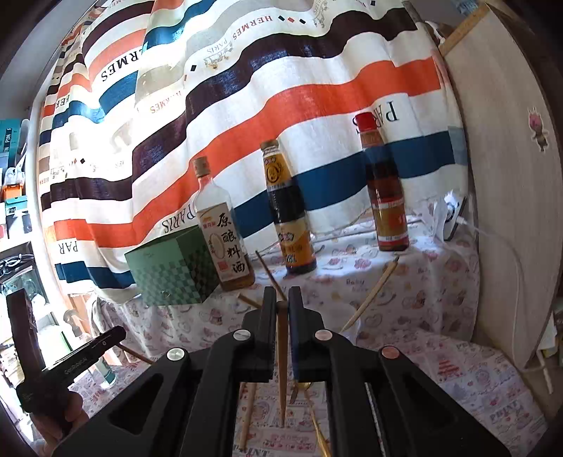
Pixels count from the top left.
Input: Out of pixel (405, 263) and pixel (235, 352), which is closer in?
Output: pixel (235, 352)
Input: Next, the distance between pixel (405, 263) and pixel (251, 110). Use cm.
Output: 38.9
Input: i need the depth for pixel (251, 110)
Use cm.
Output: 35.6
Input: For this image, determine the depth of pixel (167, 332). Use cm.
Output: 44.8
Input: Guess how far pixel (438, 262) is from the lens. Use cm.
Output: 29.5
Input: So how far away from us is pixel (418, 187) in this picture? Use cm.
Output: 29.9
